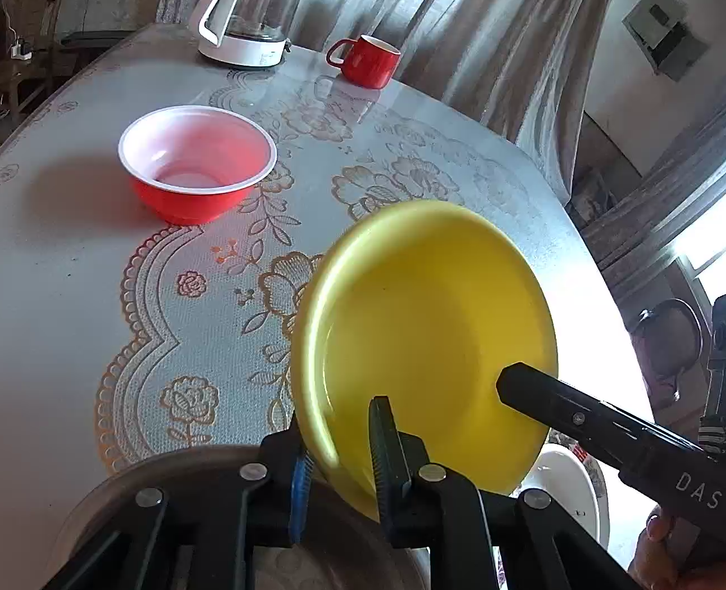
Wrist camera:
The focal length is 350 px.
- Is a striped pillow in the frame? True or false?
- False
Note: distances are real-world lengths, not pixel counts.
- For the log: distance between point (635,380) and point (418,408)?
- 583 millimetres
